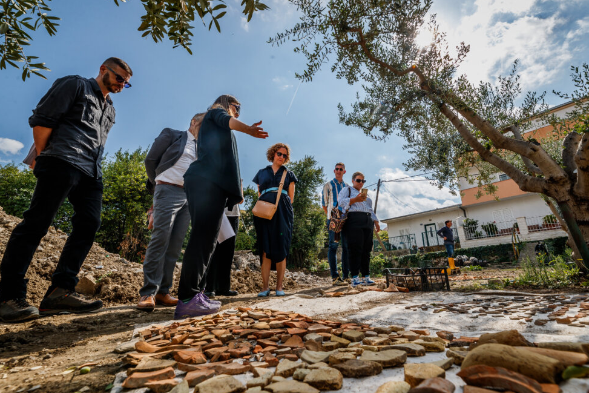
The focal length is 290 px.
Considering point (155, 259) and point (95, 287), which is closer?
point (155, 259)

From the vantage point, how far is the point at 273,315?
2.11 metres

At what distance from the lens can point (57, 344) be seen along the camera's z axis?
1795mm

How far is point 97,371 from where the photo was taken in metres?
1.21

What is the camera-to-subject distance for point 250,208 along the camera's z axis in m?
14.1

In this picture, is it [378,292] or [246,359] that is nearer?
[246,359]

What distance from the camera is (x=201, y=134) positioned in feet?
8.73

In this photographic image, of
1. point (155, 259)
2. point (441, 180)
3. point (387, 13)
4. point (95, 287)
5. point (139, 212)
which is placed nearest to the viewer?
point (155, 259)

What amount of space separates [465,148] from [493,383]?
6.33 metres

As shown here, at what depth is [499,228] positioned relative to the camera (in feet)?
64.6

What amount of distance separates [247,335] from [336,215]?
146 inches

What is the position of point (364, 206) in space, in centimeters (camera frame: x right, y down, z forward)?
(119, 17, 494)

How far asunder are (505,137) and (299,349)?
4.79m

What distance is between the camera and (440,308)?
2241 millimetres

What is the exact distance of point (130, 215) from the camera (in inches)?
525

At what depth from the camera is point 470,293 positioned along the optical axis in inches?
117

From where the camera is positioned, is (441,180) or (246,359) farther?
(441,180)

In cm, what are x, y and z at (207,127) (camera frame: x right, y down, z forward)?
(-80, -63, 266)

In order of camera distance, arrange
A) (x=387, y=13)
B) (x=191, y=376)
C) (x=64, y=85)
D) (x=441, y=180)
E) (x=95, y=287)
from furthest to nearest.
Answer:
(x=441, y=180) > (x=387, y=13) > (x=95, y=287) > (x=64, y=85) > (x=191, y=376)

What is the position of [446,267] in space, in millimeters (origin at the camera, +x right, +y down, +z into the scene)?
(1892, 894, 3609)

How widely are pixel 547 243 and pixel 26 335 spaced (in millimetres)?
15498

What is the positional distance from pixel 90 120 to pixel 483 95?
22.9 feet

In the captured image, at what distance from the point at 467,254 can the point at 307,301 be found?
13629 millimetres
